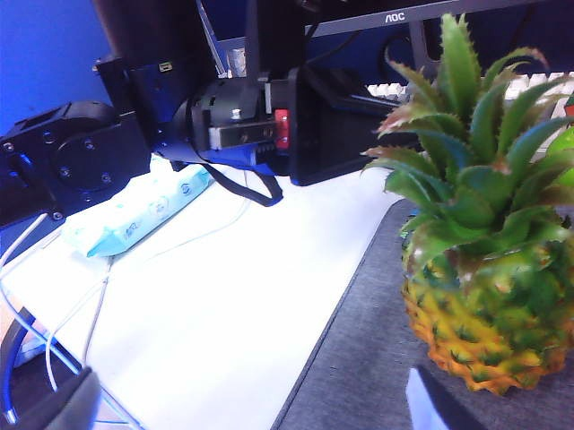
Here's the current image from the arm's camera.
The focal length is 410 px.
Prompt: Should the hand be moved left or right to match up with the pineapple located at <489, 253>?
Response: Pretty sure it's right.

Prompt: What distance along the pointing axis separates the jaws from the pineapple located at <489, 253>?
Response: 0.106 m more.

